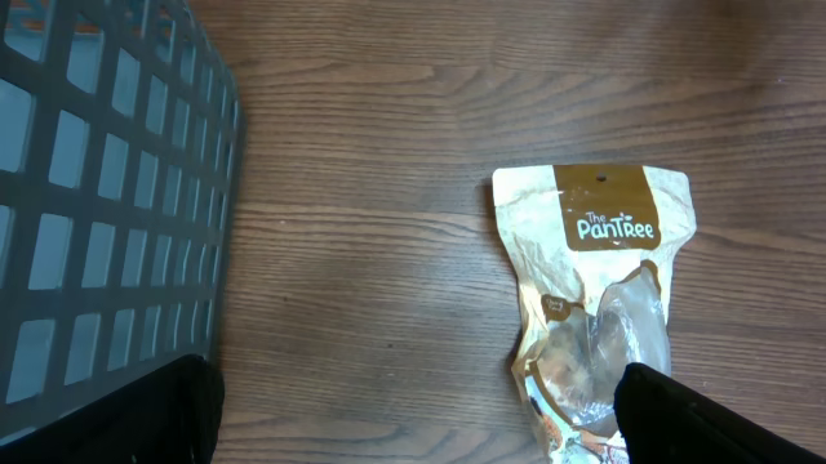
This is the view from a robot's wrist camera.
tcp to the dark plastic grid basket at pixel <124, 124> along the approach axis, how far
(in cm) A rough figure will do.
about 11 cm
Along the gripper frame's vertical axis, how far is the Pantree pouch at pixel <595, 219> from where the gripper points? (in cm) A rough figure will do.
down 4 cm
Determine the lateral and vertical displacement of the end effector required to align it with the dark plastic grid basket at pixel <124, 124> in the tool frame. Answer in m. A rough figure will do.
left 0.12 m and up 0.04 m
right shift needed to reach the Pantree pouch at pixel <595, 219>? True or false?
true
